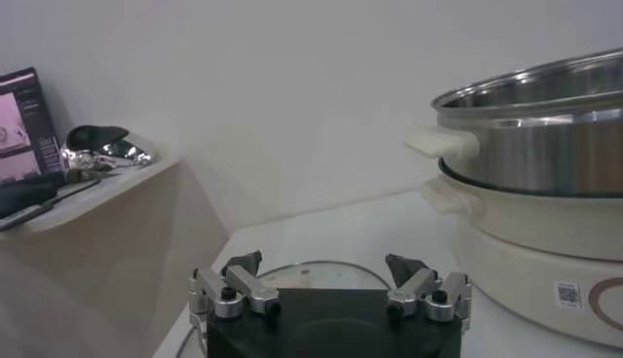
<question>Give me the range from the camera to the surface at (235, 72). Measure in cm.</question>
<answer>67.2</answer>
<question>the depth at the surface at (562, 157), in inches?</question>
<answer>9.1</answer>
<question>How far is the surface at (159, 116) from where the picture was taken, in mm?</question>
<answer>711</answer>
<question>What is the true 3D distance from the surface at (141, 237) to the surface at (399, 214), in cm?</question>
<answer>63.5</answer>
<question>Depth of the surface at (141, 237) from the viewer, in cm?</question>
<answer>80.7</answer>
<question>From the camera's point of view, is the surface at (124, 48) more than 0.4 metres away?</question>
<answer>yes</answer>
